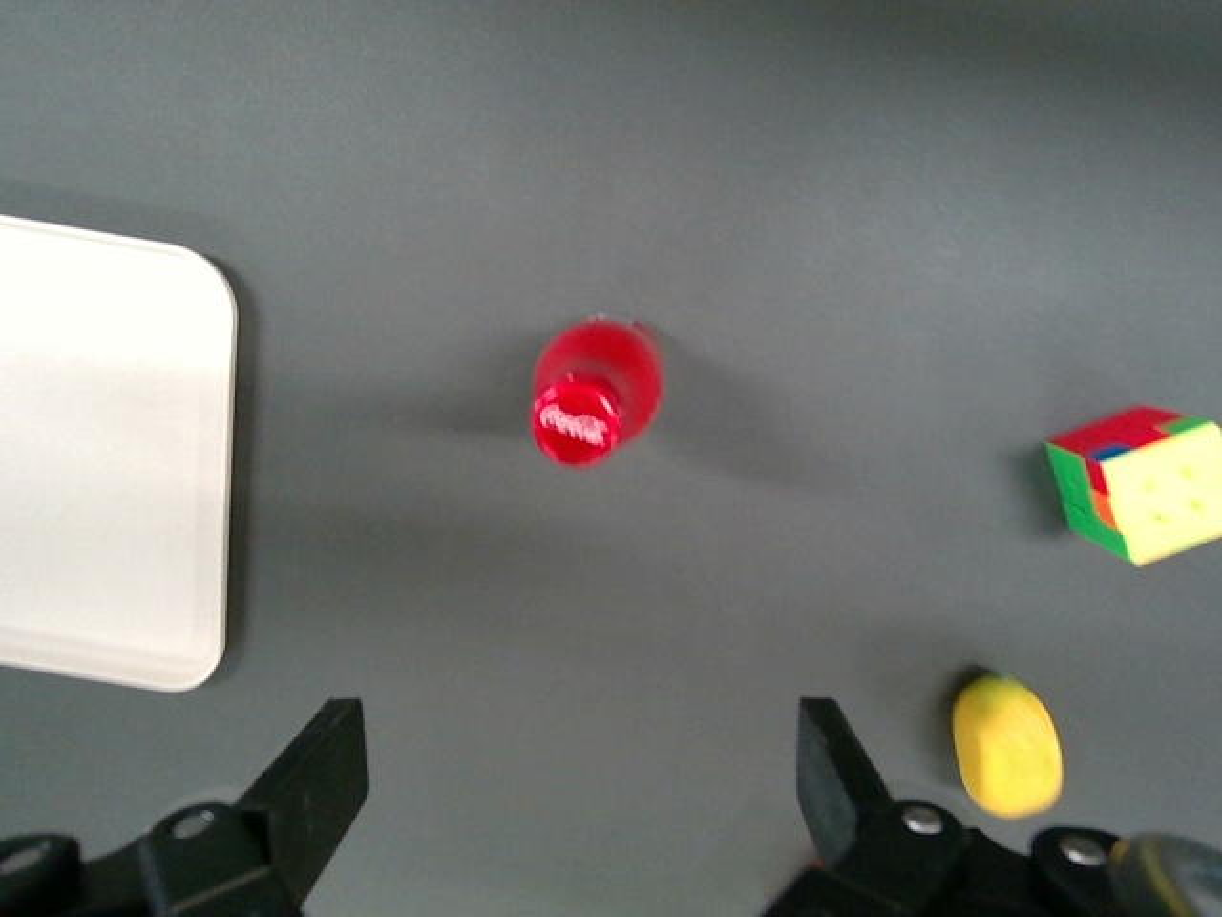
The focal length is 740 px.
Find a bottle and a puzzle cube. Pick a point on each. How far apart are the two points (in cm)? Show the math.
Bottle: at (600, 367), depth ≈ 25.2 cm
Puzzle cube: at (1138, 472), depth ≈ 36.2 cm
Gap across the image ≈ 26.7 cm
Depth gap = 36.2 - 25.2 = 11.0 cm
Straight-line distance = sqrt(gap across the image^2 + depth gap^2) = sqrt(26.7^2 + 11.0^2) = 28.9 cm
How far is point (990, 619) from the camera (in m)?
0.438
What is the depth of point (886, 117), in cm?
37.5
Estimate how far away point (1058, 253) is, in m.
0.388
